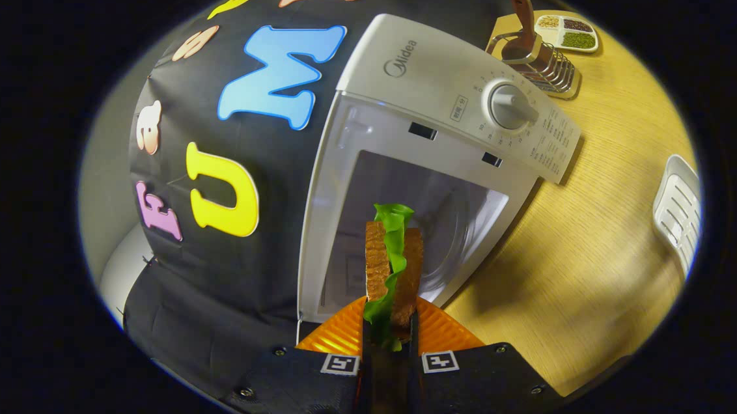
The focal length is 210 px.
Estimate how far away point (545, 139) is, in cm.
13.3
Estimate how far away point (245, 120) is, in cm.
38.5
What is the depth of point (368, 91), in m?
0.10
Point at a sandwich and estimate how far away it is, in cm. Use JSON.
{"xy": [394, 252], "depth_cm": 11.9}
